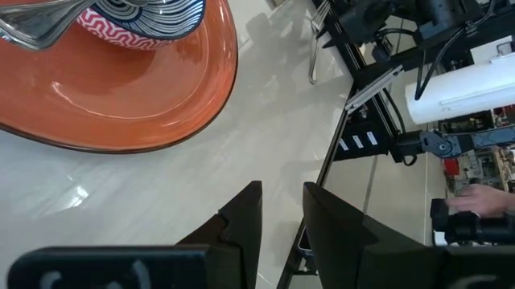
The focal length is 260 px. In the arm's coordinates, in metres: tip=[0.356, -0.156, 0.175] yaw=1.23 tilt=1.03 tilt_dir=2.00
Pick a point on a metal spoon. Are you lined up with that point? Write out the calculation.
Metal spoon: pixel (35, 23)
Spot straight below the gripper: (116, 207)
Gap right in the image ≈ -0.083 m
Gap up in the image ≈ 0.075 m
Image right, in the arm's axes = (cos(yaw), sin(yaw)) = (cos(1.23), sin(1.23)) = (0.334, 0.942)
Image up, in the arm's axes = (-sin(yaw), cos(yaw)) = (-0.942, 0.334)
Move = gap right · image right + gap up · image up = -0.083 · (0.334, 0.942) + 0.075 · (-0.942, 0.334) = (-0.098, -0.053) m
New position = tip + move = (0.356, -0.156) + (-0.098, -0.053) = (0.258, -0.209) m
Distance to move = √((-0.098)² + (-0.053)²) = 0.111 m
Lined up (within 0.02 m)? 0.111 ≥ 0.02, so no
